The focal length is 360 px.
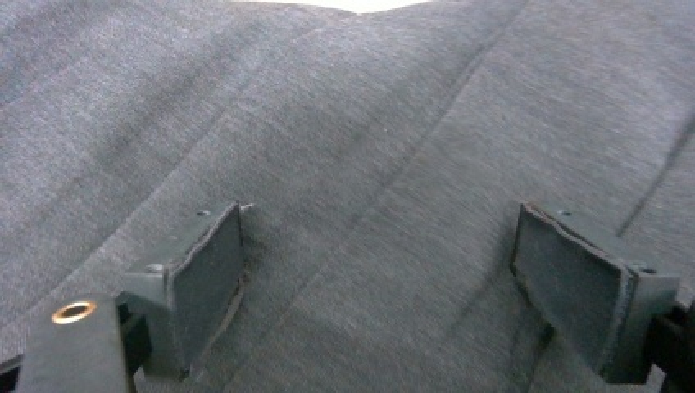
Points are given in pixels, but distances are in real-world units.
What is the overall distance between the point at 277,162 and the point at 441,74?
70 mm

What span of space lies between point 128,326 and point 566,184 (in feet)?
0.399

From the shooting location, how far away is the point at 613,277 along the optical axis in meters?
0.064

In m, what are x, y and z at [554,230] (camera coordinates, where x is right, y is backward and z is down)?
(0.047, -0.080, 0.008)

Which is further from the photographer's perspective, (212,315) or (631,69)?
(631,69)

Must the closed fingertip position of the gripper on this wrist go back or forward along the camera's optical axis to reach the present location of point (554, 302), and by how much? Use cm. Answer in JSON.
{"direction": "back", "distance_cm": 3.2}

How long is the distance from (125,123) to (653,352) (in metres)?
0.161

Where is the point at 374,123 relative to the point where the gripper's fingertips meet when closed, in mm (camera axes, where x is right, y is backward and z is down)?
(1, -12, -32)

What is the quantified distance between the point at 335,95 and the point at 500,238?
73 mm

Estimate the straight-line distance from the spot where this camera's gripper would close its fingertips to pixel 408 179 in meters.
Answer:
0.017

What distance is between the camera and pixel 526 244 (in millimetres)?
92

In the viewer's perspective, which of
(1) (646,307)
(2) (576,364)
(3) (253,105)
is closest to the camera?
(1) (646,307)

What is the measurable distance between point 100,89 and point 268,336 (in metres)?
0.123

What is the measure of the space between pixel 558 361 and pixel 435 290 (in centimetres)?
3.5

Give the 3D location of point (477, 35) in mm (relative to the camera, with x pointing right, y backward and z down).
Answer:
(54, -145, -66)

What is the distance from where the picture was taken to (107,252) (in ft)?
0.359

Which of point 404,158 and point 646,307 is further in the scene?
point 404,158

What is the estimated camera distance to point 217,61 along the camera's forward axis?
146 millimetres

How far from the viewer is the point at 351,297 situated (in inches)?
3.82

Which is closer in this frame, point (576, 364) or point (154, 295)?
point (154, 295)

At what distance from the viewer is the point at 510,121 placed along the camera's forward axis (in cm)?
12.4

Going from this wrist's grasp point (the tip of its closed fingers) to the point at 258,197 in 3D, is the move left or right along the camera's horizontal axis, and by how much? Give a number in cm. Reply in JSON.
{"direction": "left", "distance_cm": 3.8}

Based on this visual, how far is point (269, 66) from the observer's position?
14.0cm

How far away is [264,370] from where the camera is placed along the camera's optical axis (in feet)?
0.303

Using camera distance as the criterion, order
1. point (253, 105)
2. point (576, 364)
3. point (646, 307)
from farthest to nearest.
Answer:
point (253, 105)
point (576, 364)
point (646, 307)

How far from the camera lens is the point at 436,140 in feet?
0.397

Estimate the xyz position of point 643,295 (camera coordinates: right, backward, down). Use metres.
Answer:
(0.051, -0.061, 0.017)
